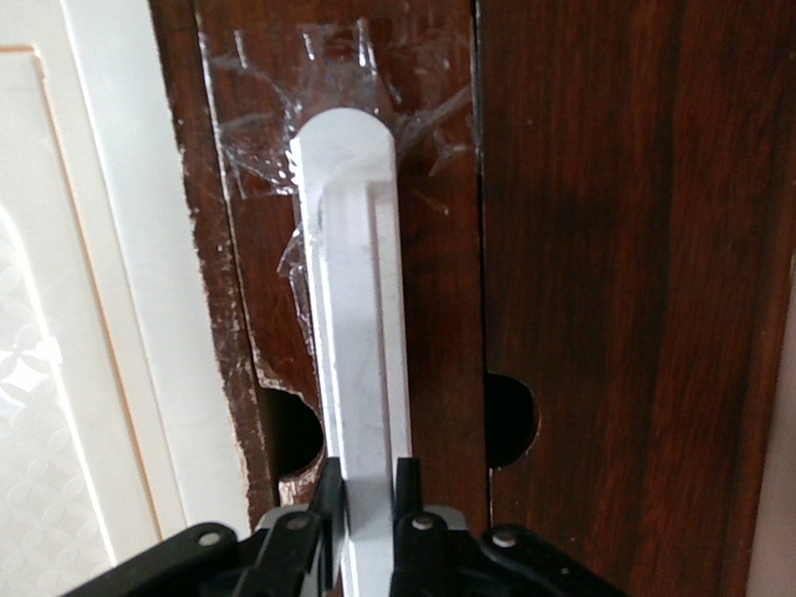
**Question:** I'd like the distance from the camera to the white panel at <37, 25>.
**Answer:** 149 millimeters

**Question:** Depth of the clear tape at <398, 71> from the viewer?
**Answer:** 144 millimeters

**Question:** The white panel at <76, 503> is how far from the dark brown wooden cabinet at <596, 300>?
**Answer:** 221 millimeters

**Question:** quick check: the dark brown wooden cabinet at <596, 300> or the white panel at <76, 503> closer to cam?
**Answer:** the dark brown wooden cabinet

